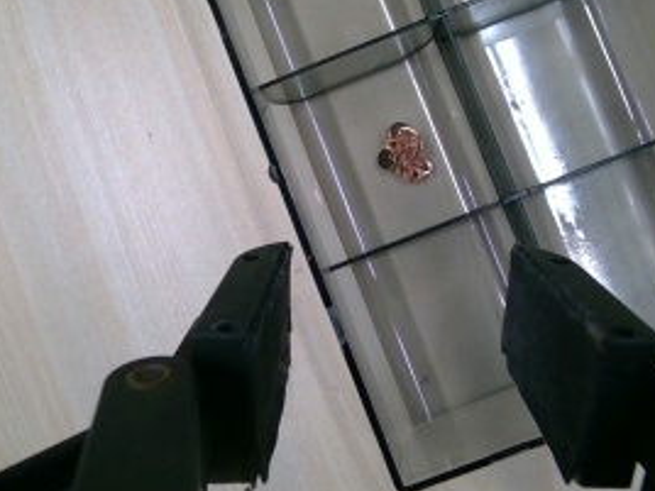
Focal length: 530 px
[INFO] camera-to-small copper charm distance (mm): 182
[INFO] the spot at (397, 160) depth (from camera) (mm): 182
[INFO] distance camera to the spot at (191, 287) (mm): 191
